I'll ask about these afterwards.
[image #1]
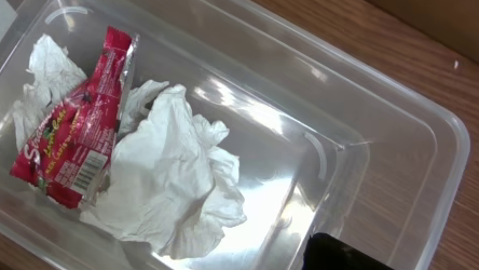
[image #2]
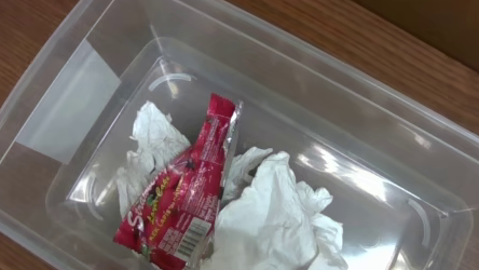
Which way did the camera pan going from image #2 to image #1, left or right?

right

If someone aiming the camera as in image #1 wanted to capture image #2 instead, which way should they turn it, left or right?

left

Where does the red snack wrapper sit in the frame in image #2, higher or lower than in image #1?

lower

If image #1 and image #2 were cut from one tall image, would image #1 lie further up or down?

down

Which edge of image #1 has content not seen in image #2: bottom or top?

bottom

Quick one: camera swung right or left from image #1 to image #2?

left

